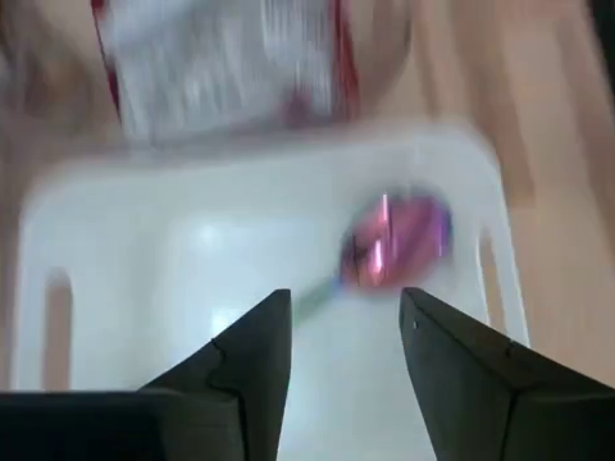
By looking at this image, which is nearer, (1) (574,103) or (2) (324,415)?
(2) (324,415)

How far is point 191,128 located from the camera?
7.31 inches

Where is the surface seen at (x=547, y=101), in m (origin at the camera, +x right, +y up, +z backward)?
(0.146, 0.078, -0.249)

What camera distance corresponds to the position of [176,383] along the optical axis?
0.195 feet

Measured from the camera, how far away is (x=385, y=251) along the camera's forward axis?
21.4 cm

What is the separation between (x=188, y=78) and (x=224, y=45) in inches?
0.83

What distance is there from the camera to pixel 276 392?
0.265 ft

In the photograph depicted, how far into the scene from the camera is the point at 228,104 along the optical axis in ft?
0.594

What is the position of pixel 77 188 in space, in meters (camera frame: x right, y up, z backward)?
(-0.148, 0.027, -0.268)

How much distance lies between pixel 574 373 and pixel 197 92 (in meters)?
0.168

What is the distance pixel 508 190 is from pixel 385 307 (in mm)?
101

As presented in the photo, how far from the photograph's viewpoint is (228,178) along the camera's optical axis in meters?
0.256

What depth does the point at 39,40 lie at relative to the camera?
239 mm

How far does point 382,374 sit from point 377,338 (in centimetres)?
1.9

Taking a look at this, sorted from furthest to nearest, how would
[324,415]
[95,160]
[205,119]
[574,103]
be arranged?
[95,160] > [574,103] > [324,415] > [205,119]

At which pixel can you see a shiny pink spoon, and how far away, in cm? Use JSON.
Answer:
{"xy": [395, 241], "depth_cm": 21.2}

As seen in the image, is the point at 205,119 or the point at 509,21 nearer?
the point at 205,119

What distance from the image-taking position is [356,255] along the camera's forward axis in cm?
22.1
